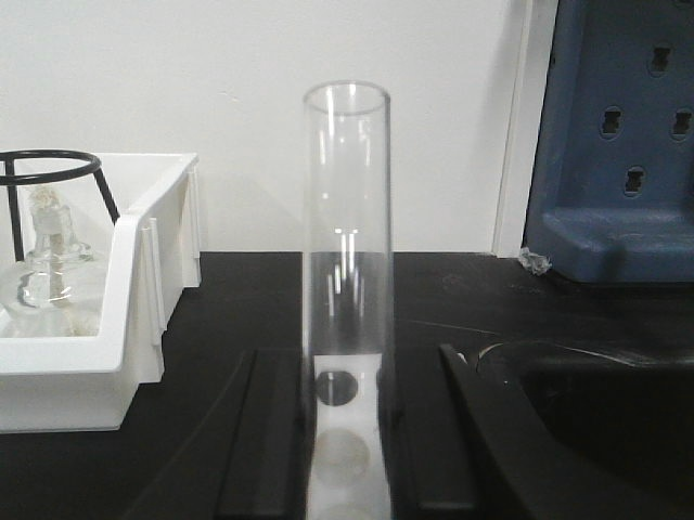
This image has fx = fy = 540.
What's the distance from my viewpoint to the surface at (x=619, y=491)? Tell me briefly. Roughly 6.4 centimetres.
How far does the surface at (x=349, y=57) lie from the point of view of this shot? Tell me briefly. Approximately 49.4 centimetres.
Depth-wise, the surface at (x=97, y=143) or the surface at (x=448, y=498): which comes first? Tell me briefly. The nearer one is the surface at (x=448, y=498).
